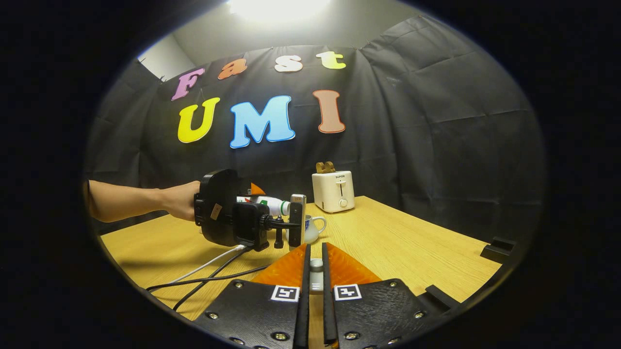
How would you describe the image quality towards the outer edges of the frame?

The outer edges are black because of strong fisheye vignetting.

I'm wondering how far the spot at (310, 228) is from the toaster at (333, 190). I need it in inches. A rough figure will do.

10 in

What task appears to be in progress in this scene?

Handling tabletop items with grippers

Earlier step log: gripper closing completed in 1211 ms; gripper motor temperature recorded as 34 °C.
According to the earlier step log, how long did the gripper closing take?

The gripper closing took 1211 ms.

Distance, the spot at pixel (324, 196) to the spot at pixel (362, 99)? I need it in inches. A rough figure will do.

29 in

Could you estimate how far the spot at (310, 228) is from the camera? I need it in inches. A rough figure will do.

12 in

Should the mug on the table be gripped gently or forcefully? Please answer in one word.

Gently

